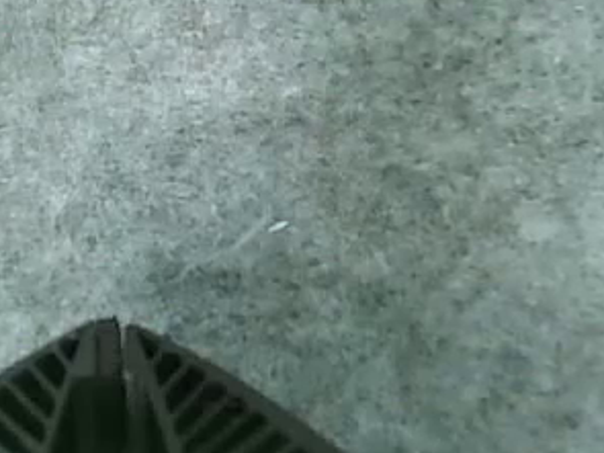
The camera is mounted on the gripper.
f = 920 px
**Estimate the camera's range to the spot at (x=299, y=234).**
16.5cm.

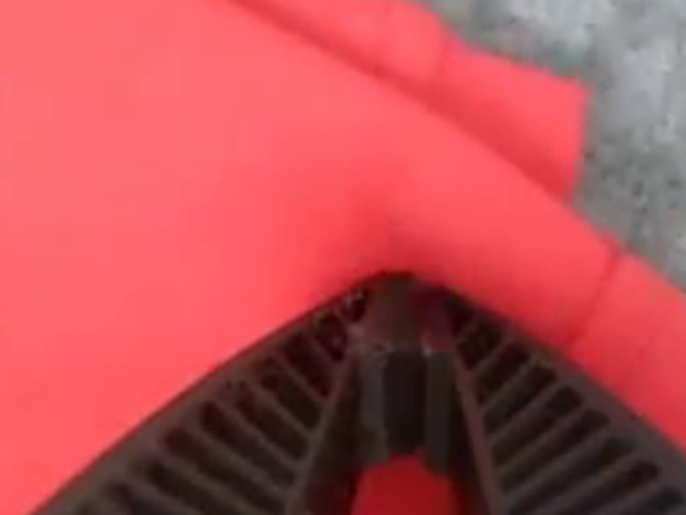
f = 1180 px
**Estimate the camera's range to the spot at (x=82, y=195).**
13.3cm.

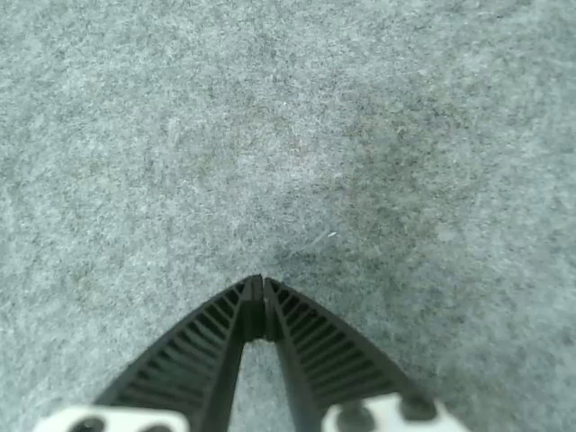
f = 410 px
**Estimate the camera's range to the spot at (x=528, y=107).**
17.1cm.

